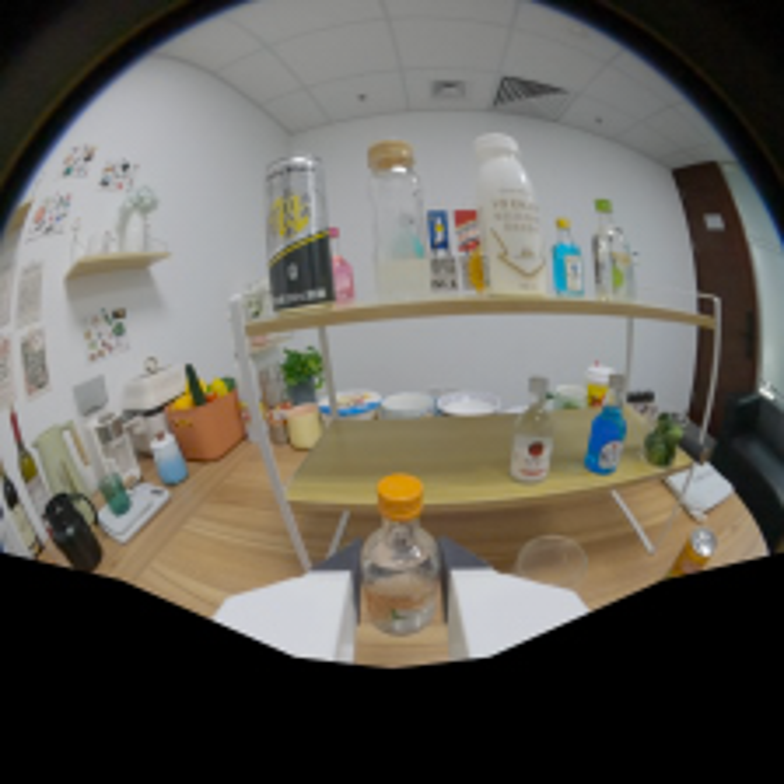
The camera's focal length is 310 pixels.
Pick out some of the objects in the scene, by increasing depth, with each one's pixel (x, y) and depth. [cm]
- clear glass liquor bottle: [603, 236]; 18.5 cm
- clear glass liquor bottle: [624, 285]; 18.7 cm
- white bottle: [509, 218]; 18.8 cm
- clear bottle with wooden lid: [397, 194]; 19.8 cm
- black and silver can: [299, 246]; 21.2 cm
- clear glass bowl: [558, 561]; 21.7 cm
- blue bottle: [607, 439]; 23.6 cm
- white bottle: [533, 432]; 24.4 cm
- blue bottle: [568, 267]; 28.1 cm
- two-tier shelf rack: [460, 463]; 31.3 cm
- blue bottle: [169, 460]; 54.4 cm
- orange basket: [208, 432]; 63.8 cm
- green potted plant: [302, 369]; 144.1 cm

